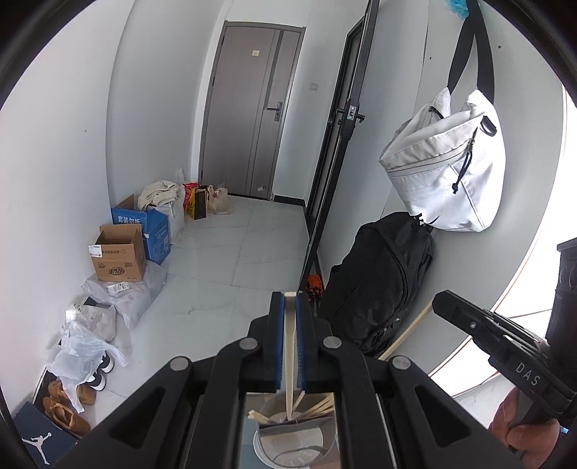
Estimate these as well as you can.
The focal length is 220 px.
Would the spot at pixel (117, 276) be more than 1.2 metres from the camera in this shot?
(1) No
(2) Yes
(1) No
